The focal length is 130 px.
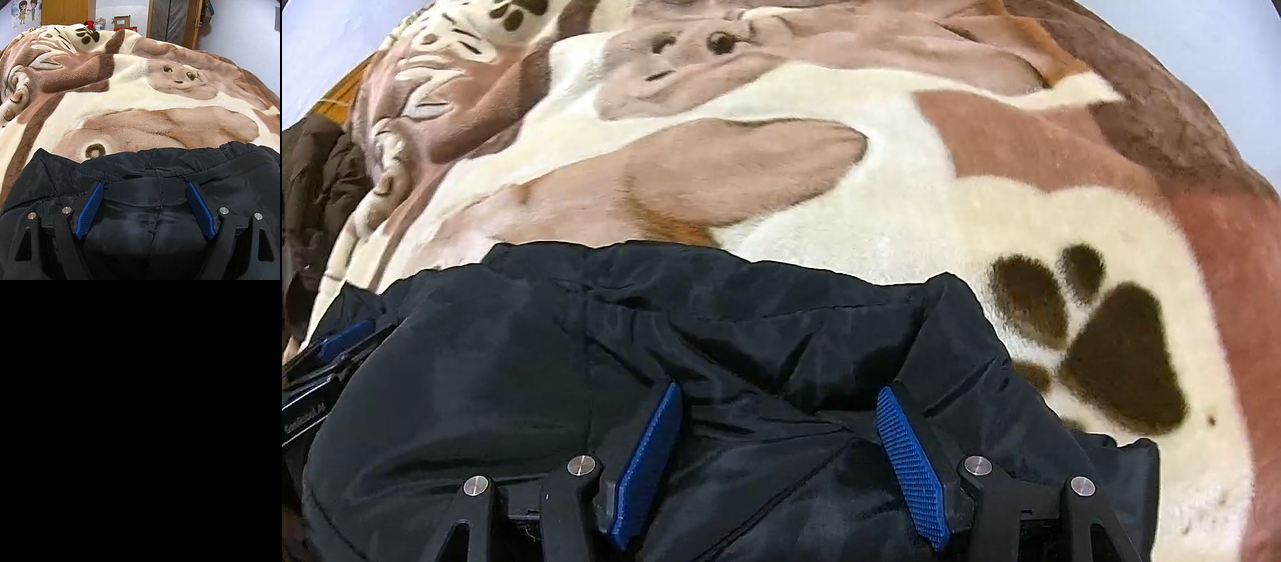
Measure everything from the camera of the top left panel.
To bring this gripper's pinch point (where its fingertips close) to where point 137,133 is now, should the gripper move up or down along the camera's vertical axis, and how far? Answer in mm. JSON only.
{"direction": "up", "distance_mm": 52}

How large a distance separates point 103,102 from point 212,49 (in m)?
2.279

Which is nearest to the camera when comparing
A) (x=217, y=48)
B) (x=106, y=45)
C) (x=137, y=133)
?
(x=137, y=133)

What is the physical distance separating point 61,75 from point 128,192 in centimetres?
37.8

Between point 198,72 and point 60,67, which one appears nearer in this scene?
point 60,67

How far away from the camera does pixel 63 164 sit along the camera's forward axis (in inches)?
5.62

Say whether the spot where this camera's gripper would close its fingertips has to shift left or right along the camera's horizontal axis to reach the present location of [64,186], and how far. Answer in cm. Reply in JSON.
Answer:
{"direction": "left", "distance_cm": 8.8}

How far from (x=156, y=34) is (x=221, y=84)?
2561 millimetres

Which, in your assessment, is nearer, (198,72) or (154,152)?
(154,152)

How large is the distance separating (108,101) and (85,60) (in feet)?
0.804

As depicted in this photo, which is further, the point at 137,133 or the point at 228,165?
the point at 137,133

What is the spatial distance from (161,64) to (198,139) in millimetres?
306

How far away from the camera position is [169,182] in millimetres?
128

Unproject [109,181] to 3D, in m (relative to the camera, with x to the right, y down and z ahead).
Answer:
(-0.032, 0.043, 0.134)

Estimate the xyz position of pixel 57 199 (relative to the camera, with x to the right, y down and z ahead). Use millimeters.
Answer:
(-90, 62, 111)

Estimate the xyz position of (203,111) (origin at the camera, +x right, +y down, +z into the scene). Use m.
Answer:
(0.132, -0.062, 0.252)

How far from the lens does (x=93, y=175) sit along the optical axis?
13.7 cm

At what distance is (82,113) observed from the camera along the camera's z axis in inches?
9.45

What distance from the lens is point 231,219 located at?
53 millimetres

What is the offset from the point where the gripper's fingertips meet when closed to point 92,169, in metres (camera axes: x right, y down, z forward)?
(-0.058, -0.009, 0.013)

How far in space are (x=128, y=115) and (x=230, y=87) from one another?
16.52 inches

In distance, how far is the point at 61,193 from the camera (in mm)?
118

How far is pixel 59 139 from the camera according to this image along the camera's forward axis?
19.9cm

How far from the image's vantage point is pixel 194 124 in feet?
0.736

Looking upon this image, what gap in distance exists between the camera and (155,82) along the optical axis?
13.69 inches

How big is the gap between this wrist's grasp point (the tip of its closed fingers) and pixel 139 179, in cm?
0.5

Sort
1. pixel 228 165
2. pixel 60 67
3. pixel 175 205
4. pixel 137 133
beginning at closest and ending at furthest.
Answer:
pixel 175 205 < pixel 228 165 < pixel 137 133 < pixel 60 67
